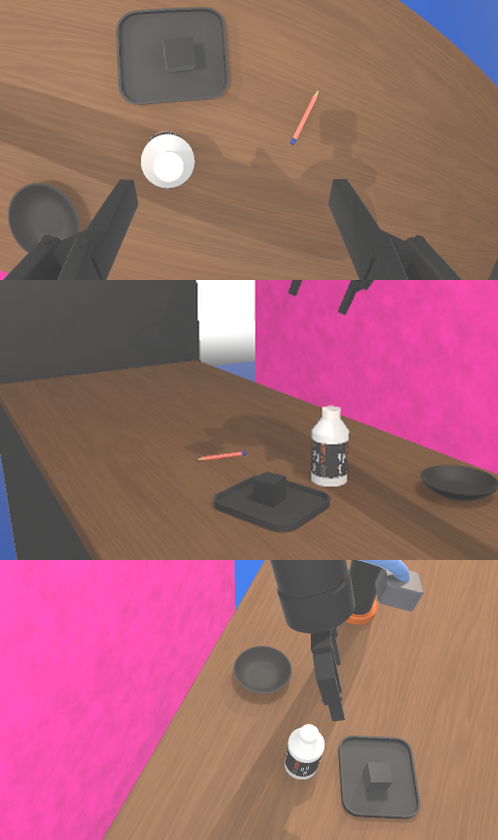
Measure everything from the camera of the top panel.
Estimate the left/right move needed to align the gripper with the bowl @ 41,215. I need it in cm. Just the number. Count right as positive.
-28.0
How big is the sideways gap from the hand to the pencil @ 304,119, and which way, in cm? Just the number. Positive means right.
11.0
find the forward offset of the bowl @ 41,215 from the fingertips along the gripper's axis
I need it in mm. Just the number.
186
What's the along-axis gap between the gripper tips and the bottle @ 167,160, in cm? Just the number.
14.7
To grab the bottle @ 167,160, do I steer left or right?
left
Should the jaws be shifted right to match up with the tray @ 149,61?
nope
